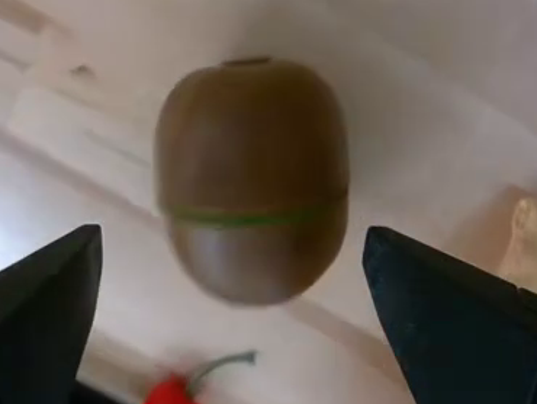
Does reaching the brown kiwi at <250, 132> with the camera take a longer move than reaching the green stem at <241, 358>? no
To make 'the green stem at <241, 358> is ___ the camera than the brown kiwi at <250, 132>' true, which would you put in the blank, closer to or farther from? farther from
